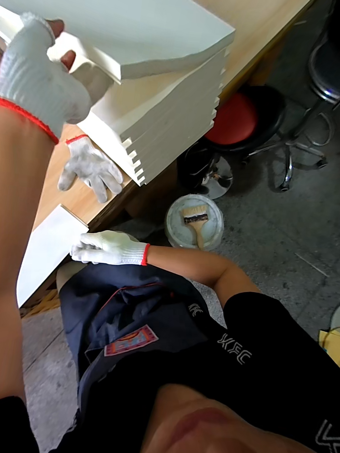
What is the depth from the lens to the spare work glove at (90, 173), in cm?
47.8
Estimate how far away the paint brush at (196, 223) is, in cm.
79.2
